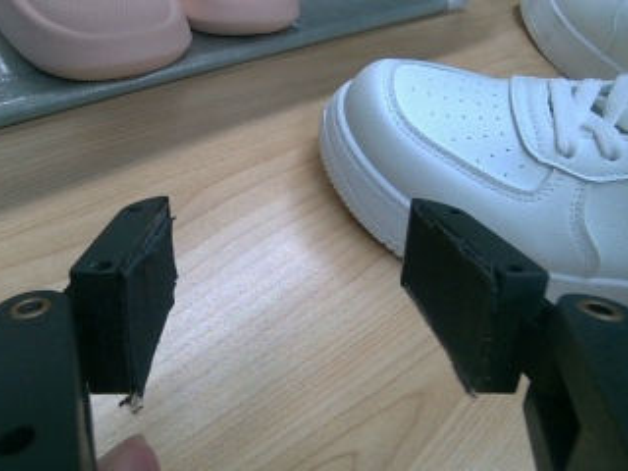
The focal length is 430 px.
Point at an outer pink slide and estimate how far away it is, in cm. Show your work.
Position in the image: (91, 40)
Edges: (8, 40), (189, 40)
Apparent span = 189 − 8 = 181 px
Real span ≈ 8.6 cm
Distance from the camera = focal length × real span / apparent span = 430 × 8.6 / 181 = 20.4 cm
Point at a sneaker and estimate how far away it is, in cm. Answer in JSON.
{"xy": [542, 152], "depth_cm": 17.6}
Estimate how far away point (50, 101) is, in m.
0.201
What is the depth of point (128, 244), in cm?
8.3
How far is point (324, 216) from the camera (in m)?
0.212
